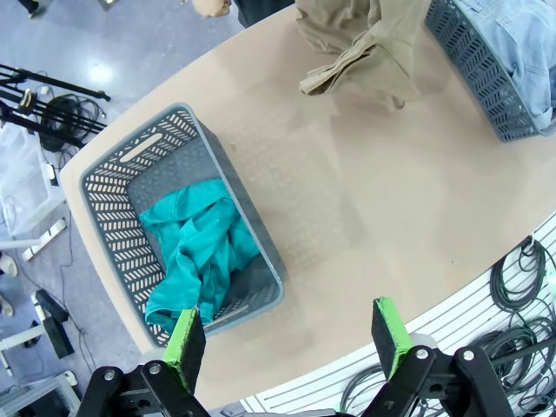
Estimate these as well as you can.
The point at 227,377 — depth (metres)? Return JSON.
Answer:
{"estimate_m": 0.526}
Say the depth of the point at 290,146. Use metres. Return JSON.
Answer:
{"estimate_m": 0.506}
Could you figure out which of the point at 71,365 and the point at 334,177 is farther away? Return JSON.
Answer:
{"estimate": "point at 71,365"}
